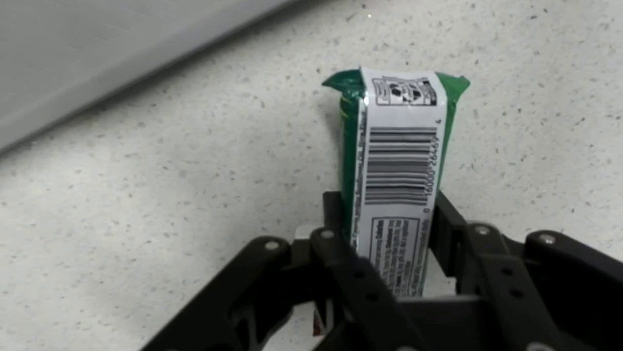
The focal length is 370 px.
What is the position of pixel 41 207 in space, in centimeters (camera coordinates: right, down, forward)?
(-14.7, 1.7, 20.5)

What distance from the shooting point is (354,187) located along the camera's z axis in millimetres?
142

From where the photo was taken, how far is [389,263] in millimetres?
154

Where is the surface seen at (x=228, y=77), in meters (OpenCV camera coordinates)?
(-0.039, -0.046, 0.175)

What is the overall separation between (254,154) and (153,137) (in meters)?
0.051

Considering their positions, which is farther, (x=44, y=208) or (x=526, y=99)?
(x=44, y=208)

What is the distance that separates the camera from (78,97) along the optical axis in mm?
161

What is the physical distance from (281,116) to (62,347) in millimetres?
216

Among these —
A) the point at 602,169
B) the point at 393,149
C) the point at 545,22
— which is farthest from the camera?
the point at 602,169

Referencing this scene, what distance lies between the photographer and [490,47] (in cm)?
16.6

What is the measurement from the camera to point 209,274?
0.221m

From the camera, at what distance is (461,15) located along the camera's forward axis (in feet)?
0.529

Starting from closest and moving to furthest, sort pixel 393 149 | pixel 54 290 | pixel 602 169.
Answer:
pixel 393 149
pixel 602 169
pixel 54 290

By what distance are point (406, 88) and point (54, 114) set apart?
0.490 feet

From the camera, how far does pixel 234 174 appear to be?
7.67 inches

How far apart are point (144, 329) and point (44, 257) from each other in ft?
0.239

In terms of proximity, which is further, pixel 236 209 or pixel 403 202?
pixel 236 209

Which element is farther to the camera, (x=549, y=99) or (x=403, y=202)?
(x=549, y=99)

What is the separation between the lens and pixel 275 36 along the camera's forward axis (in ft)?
0.547

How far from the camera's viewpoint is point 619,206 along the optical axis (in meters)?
0.196

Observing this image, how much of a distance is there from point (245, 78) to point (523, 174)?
0.147 m

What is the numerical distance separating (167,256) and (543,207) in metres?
0.209

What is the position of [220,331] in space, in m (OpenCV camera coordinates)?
(-0.020, 0.035, 0.084)
